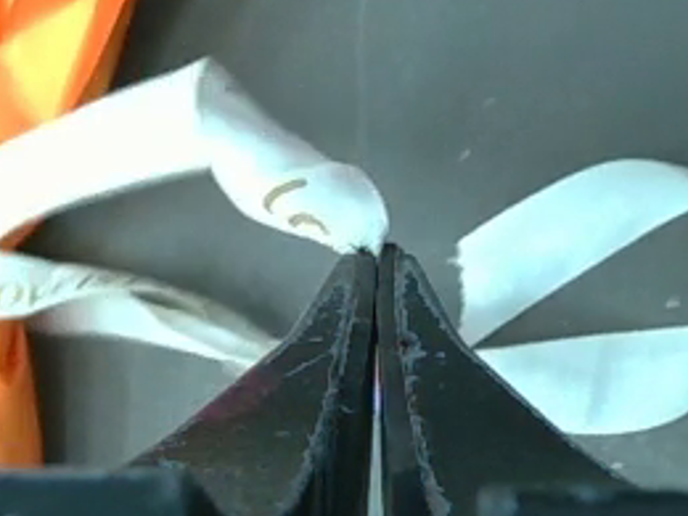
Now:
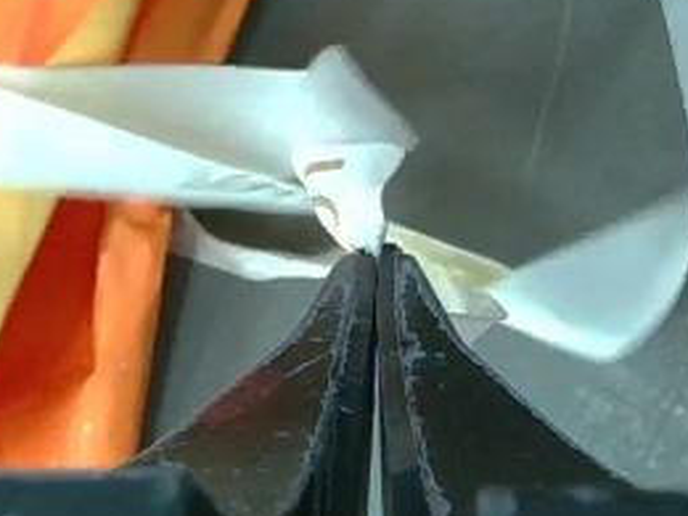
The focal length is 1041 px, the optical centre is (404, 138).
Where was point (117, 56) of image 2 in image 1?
out of view
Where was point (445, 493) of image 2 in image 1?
on the gripper
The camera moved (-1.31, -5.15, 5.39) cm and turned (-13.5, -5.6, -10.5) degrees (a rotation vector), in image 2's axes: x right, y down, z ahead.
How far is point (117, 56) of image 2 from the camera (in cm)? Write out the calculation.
In image 1: out of view, so can't triangulate
Depth by eye ≈ 24.9 cm
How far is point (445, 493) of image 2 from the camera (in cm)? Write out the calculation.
In image 1: it moves with the camera, so can't triangulate
Depth by eye ≈ 6.9 cm
